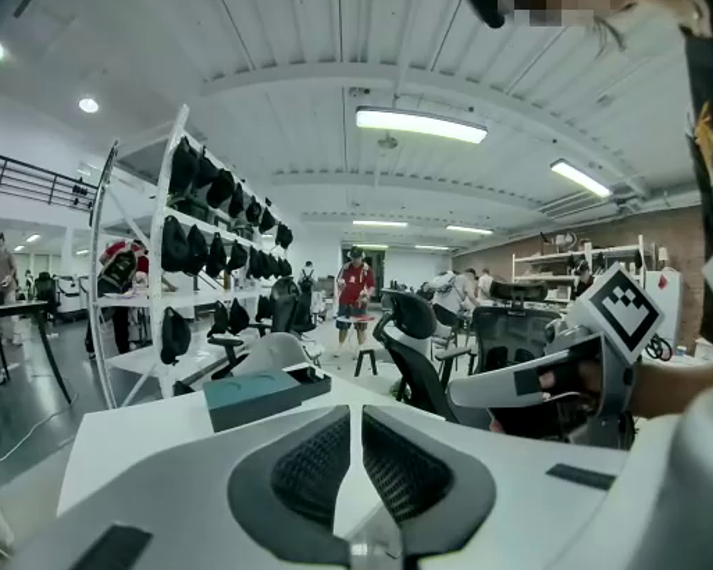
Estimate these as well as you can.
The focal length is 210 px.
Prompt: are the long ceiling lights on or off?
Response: switched on

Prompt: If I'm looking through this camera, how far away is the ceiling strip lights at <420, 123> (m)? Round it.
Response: 1.6 meters.

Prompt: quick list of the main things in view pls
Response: A white table with a dark teal box, black mesh office chairs, a white rack of hanging black bags, a handheld device with a black-and-white marker, and several people in the background.

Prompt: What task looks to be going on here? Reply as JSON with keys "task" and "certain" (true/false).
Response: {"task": "someone handling a gripper device with a square marker on it at a white table, exact goal unclear", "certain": false}

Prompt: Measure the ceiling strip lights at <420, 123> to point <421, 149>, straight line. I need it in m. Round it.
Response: 1.0 meters.

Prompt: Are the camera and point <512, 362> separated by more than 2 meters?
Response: Nope.

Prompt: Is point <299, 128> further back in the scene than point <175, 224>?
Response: Yep.

